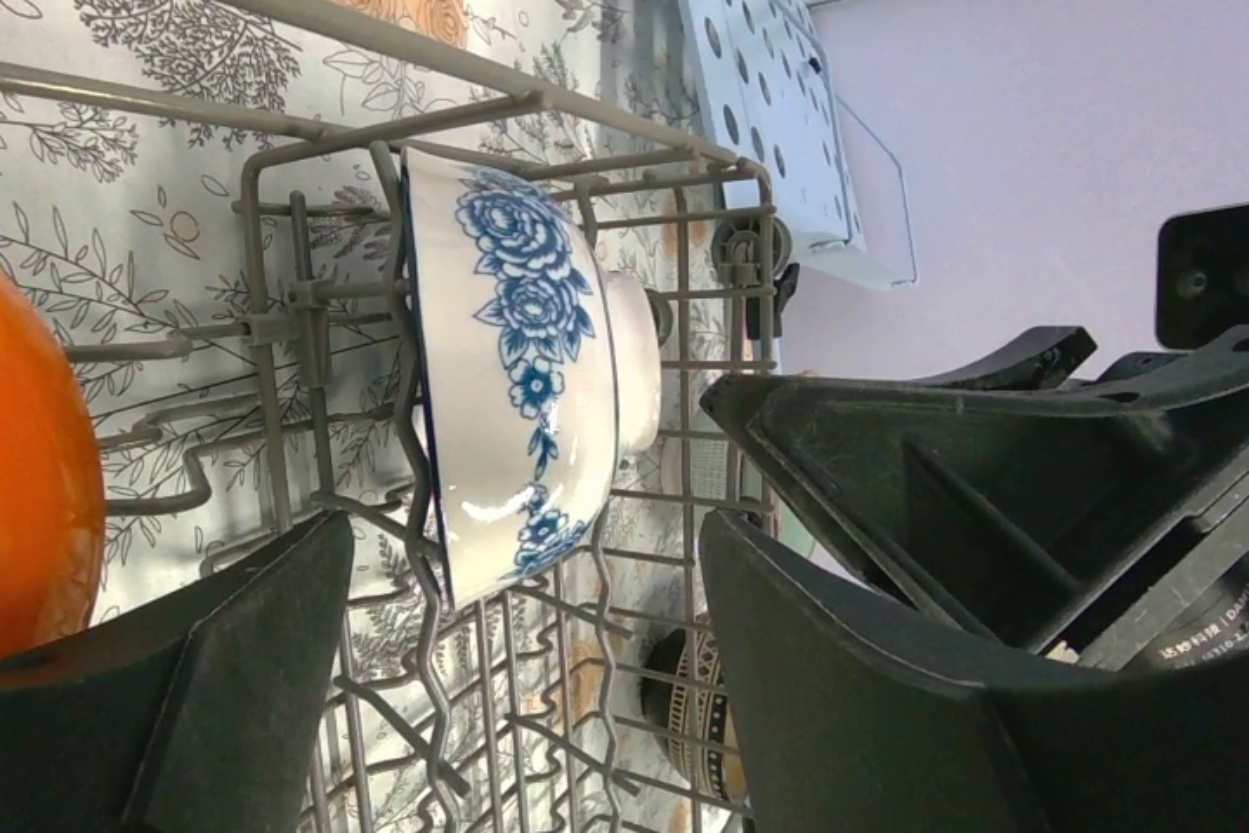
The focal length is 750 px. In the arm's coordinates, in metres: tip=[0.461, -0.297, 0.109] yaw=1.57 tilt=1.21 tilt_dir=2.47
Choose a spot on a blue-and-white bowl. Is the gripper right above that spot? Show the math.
Blue-and-white bowl: at (523, 441)
Going straight down, the gripper lands at: (493, 514)
Error right in the image ≈ 0.002 m
Error up in the image ≈ 0.016 m
Image right, in the arm's axes = (cos(yaw), sin(yaw)) = (cos(1.57), sin(1.57)) = (0.001, 1.000)
Image up, in the arm's axes = (-sin(yaw), cos(yaw)) = (-1.000, 0.001)
Move = error right × image right + error up × image up = 0.002 × (0.001, 1.000) + 0.016 × (-1.000, 0.001) = (-0.016, 0.002) m
New position = tip + move = (0.461, -0.297) + (-0.016, 0.002) = (0.445, -0.295) m
Length of the move = √((-0.016)² + 0.002²) = 0.016 m
Lined up (within 0.02 m)? 0.016 < 0.02, so yes
